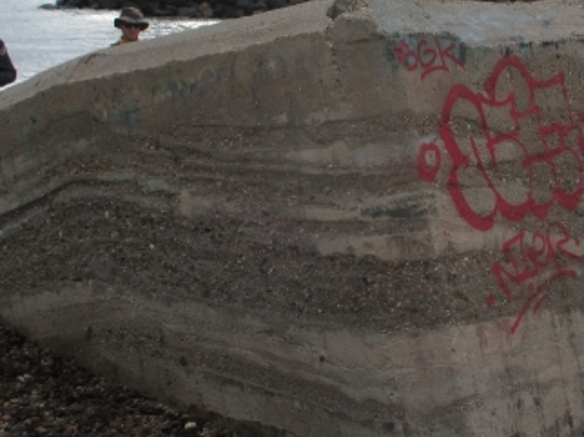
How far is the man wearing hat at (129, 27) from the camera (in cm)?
551.2
